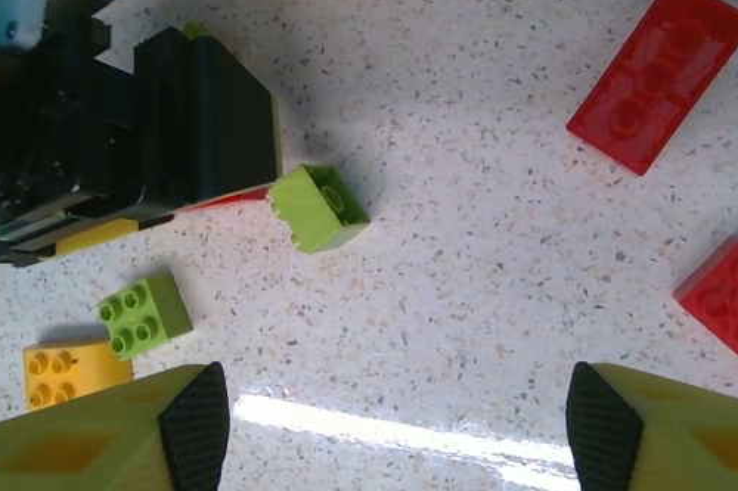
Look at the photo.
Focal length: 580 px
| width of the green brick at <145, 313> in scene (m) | 0.036 |
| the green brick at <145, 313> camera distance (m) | 0.271 |
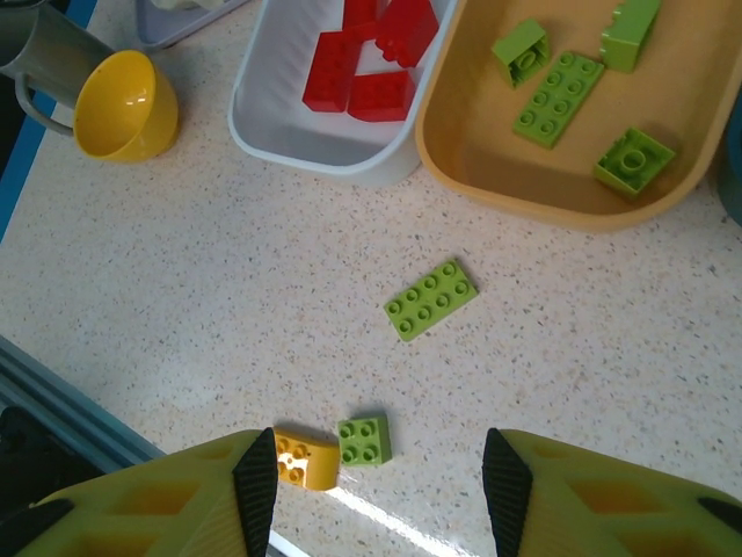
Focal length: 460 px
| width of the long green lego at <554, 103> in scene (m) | 0.032 |
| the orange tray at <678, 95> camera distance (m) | 0.290 |
